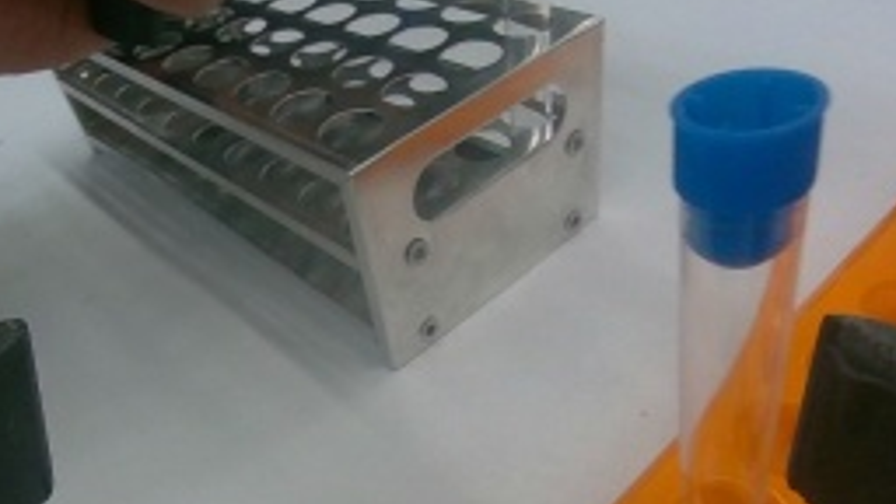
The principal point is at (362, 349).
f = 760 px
What are the coordinates, in inches, of the blue-capped tube in a camera-centered frame with axes x right, y down, z forward?

(2.0, 0.0, 4.1)

